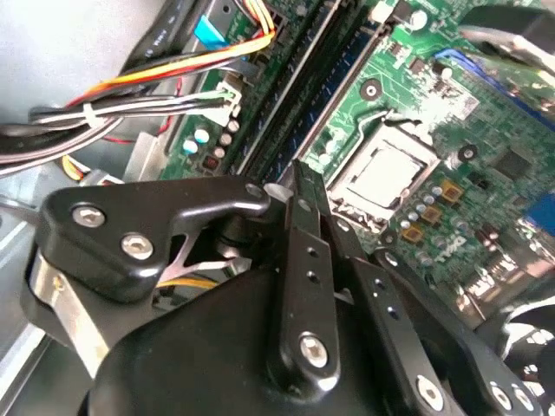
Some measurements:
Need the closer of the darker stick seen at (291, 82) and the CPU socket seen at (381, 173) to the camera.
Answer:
Looks like the darker stick.
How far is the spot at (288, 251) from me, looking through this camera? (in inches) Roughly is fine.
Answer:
The camera is 4 in from the spot at (288, 251).
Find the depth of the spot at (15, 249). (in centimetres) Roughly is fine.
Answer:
15 cm, roughly.
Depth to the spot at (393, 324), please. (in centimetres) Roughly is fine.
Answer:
That's 8 cm.
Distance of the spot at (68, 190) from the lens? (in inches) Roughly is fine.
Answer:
Somewhere near 3 in.
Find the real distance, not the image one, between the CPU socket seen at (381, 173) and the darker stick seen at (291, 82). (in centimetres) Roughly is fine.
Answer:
I'd say 8 cm.
